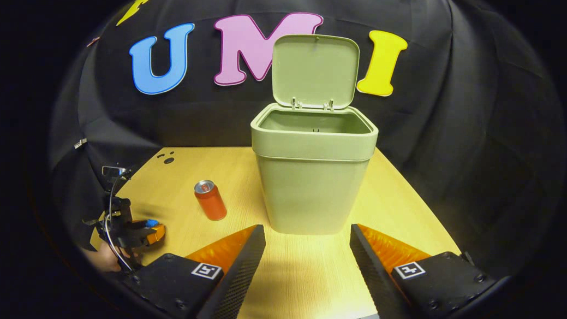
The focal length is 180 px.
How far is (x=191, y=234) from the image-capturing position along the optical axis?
37.9cm

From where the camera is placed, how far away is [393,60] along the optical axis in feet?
1.436

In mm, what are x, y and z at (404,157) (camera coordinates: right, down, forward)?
(624, -7, 749)

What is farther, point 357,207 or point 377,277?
point 357,207

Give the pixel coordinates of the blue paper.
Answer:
(151,223)

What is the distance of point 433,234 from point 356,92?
1.966 ft

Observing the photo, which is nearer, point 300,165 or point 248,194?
point 300,165

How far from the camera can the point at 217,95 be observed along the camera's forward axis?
0.580 meters

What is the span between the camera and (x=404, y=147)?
70.9cm

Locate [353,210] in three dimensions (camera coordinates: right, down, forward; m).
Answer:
(0.192, 0.164, 0.441)

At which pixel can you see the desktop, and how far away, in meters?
(296, 275), 0.287 meters

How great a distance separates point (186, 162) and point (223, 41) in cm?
57.1

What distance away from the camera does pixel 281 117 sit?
41.4cm

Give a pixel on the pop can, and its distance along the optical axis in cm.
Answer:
[210,200], 39.0 cm

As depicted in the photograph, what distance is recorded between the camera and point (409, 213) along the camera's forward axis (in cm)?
39.3

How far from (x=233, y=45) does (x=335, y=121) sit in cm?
43.7

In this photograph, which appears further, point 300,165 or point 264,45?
point 264,45

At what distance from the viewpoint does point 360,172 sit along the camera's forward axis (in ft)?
0.870

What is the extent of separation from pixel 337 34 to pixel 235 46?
336mm

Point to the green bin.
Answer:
(312, 182)

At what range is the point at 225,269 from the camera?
8.0 centimetres
